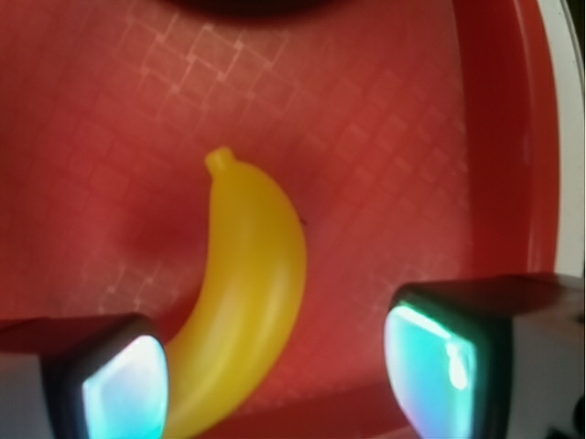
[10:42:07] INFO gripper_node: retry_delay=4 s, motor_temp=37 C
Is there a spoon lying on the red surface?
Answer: No, there isn't a spoon on the red surface.
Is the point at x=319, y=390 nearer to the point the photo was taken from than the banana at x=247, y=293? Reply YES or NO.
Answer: NO.
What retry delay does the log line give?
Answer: The log line gives a retry delay of 4 s.
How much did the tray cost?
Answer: Can't tell from the photo.
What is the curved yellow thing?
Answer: It looks like a banana, probably a toy one.
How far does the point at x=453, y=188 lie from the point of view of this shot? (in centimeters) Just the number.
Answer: 8.7
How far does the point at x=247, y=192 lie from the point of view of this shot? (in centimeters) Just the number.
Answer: 6.5
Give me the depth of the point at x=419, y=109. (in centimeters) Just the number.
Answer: 7.9
